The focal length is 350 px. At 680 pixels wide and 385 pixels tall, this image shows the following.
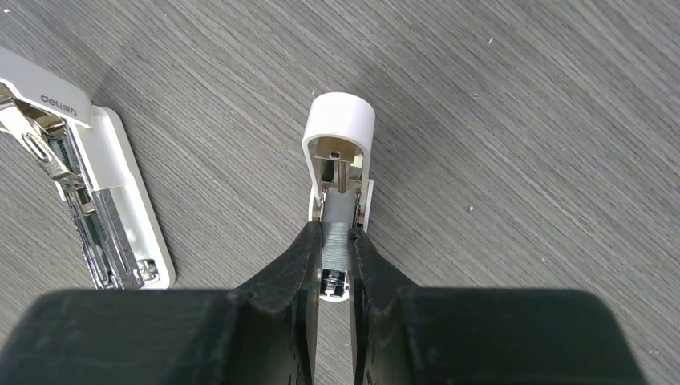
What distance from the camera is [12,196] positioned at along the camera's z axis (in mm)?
199

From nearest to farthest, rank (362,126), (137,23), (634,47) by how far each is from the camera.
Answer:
(362,126), (634,47), (137,23)

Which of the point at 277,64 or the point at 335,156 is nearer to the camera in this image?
the point at 335,156

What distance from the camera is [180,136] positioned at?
0.596 feet

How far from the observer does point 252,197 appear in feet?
0.599

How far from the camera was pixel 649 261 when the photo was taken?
166mm

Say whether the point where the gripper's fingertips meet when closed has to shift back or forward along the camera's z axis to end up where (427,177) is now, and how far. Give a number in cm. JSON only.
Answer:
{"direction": "forward", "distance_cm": 2.2}

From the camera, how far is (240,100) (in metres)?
0.175

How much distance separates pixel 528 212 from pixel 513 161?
2.6cm

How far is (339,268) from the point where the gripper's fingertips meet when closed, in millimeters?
16

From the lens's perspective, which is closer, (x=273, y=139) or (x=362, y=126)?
(x=362, y=126)

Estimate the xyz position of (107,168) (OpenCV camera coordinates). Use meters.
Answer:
(-0.115, -0.012, 0.168)

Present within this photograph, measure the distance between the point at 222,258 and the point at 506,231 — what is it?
0.149 m

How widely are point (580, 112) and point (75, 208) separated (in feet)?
0.796

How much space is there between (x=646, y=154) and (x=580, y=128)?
0.032 m

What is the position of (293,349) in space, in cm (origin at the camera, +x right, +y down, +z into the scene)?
(-0.9, 2.8, 6.2)

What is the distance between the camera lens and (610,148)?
0.160m

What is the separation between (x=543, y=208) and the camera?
16.7 centimetres

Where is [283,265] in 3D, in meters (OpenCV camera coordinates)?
(-0.016, 0.020, 0.097)

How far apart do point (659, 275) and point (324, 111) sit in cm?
18.2

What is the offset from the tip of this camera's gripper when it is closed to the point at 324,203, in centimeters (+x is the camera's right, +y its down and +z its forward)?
(-0.5, -1.2, 0.5)

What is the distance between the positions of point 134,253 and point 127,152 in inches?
2.11

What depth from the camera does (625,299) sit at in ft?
0.558

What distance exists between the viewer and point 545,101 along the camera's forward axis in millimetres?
159

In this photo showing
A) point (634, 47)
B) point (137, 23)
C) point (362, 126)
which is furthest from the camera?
point (137, 23)

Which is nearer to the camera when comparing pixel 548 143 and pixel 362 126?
pixel 362 126

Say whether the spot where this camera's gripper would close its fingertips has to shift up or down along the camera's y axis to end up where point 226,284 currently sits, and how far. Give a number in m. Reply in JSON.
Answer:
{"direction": "down", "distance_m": 0.034}
